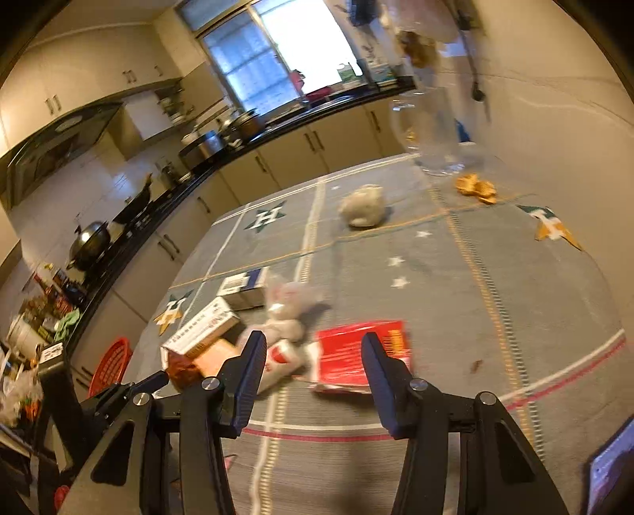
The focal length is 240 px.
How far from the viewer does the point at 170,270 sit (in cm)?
110.5

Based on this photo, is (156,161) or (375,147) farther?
(156,161)

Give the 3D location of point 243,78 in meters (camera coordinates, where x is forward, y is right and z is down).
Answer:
(1.576, -0.619, -1.735)

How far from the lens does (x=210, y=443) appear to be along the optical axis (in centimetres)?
5.0

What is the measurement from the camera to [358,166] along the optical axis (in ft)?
1.669

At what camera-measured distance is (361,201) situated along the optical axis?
1.010 ft

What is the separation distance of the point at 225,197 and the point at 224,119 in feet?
2.720

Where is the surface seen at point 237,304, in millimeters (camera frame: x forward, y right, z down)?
(310, -100, 41)

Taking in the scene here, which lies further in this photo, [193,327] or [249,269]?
[249,269]

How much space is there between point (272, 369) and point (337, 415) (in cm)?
7.0

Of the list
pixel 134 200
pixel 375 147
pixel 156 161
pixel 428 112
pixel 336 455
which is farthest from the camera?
pixel 156 161

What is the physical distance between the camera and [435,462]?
0.042 m

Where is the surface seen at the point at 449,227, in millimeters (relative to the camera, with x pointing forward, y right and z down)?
(262, 169, -57)

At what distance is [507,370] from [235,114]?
2.220 m

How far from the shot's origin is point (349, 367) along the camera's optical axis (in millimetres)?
191

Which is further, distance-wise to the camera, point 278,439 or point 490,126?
point 490,126

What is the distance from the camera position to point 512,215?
22.6 cm

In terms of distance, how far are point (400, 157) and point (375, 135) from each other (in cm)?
98.5

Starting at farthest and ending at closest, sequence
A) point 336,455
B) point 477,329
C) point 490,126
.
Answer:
point 490,126, point 477,329, point 336,455

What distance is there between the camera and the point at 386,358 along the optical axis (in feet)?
0.306

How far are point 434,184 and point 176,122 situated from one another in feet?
6.863

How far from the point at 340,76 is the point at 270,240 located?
5.857 feet

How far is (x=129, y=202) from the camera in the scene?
106.3cm
